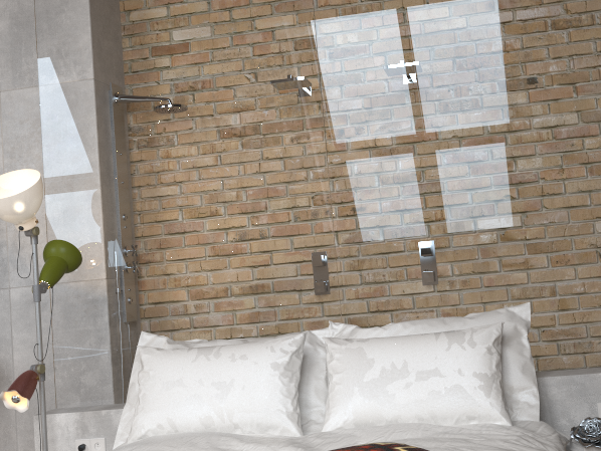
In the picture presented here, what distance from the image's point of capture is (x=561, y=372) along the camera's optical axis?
377cm

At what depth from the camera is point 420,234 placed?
4006mm

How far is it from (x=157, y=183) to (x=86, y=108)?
20.6 inches

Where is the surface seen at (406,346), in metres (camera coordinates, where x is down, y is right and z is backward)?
(0.47, 0.41, -3.48)

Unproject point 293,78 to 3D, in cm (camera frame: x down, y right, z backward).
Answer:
(-69, -3, -417)

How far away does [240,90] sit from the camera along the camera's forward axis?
4.23 m

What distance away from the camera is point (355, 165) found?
161 inches

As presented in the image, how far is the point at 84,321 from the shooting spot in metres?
4.35

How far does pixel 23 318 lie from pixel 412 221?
7.82 feet

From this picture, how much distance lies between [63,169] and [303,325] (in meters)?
1.41

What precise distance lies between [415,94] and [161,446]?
74.0 inches

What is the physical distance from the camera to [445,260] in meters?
3.97

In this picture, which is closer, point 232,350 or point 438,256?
point 232,350

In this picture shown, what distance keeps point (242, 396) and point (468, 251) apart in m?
1.20

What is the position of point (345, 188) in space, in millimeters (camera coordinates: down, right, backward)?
(-171, 206, -4093)

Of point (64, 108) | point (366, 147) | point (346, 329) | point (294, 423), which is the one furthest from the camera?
point (64, 108)

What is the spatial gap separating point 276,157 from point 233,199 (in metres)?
0.28

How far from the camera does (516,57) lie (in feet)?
12.9

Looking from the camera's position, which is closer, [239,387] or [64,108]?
[239,387]

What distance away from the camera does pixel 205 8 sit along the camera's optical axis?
4.29 meters

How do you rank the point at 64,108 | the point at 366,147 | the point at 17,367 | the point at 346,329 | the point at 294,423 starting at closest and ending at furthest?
the point at 294,423, the point at 346,329, the point at 366,147, the point at 64,108, the point at 17,367

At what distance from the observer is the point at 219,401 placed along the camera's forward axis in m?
3.52

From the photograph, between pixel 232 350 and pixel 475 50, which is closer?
pixel 232 350
